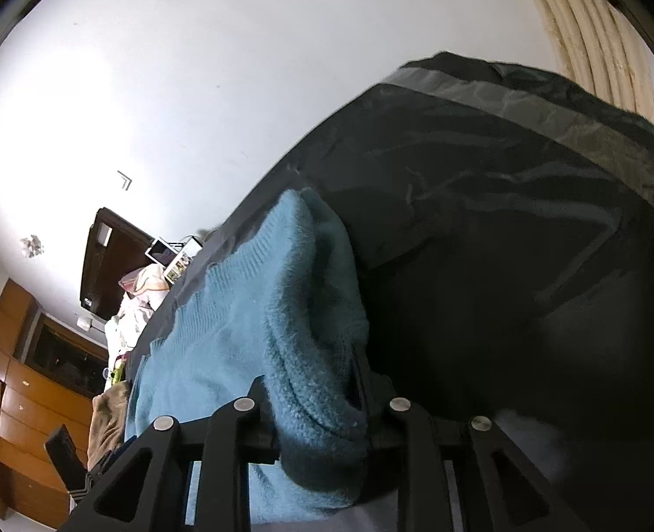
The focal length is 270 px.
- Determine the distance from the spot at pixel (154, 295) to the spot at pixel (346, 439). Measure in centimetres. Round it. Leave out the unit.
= 135
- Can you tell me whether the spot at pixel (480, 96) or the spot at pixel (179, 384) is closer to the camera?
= spot at pixel (480, 96)
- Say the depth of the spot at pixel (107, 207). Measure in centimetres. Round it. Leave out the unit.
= 100
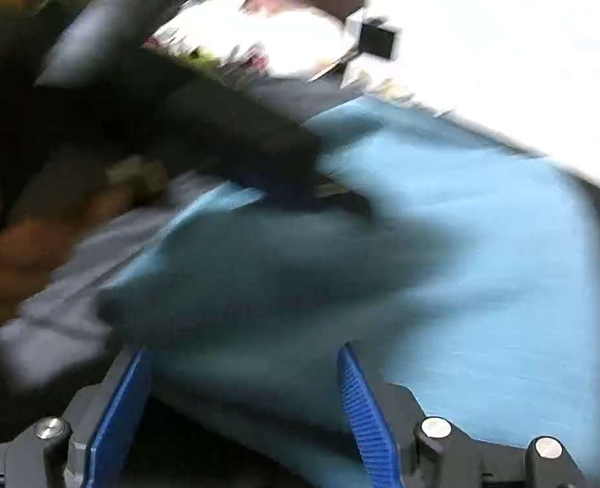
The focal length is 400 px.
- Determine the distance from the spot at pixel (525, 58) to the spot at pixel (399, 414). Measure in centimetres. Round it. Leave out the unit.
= 106
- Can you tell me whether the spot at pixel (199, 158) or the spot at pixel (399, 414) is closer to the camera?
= spot at pixel (399, 414)
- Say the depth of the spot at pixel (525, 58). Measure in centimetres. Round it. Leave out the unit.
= 83
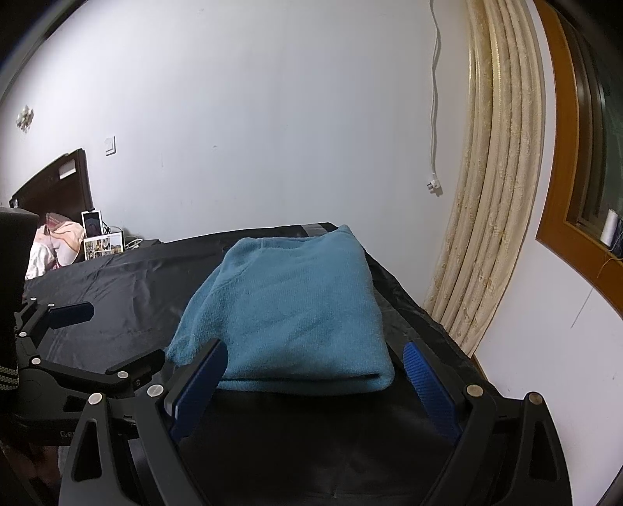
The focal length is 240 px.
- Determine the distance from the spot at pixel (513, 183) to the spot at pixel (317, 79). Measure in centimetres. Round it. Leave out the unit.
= 79
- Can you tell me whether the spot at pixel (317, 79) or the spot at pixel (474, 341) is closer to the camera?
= spot at pixel (317, 79)
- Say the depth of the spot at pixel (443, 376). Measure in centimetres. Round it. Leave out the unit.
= 7
